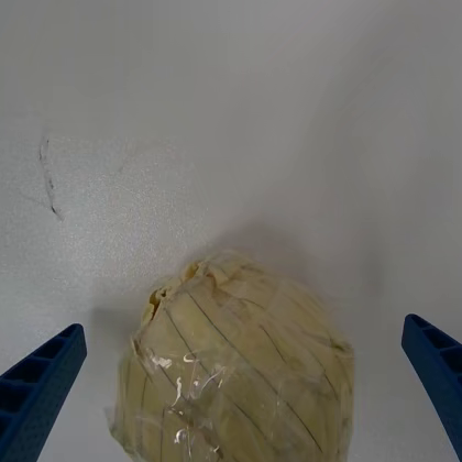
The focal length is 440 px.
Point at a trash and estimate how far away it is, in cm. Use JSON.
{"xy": [235, 394], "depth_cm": 9.3}
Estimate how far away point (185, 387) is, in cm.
9.6
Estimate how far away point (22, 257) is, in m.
0.146
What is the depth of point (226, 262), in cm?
12.0
